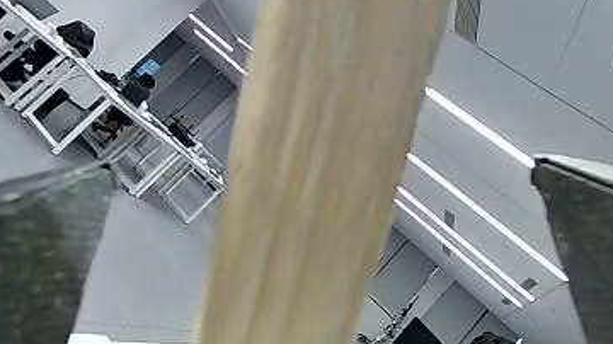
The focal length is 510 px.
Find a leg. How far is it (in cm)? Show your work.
Position in the image: (332, 125)
Endpoints: (234, 128), (404, 163)
Size in the image = √((404 - 234)² + (163 - 128)²) = 174 px
Real size ≈ 2.4 cm
Depth = focal length · real size / size in the image = 510 · 2.4 / 174 = 7.0 cm
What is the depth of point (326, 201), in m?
0.069
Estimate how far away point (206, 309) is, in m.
0.072
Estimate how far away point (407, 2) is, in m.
0.067
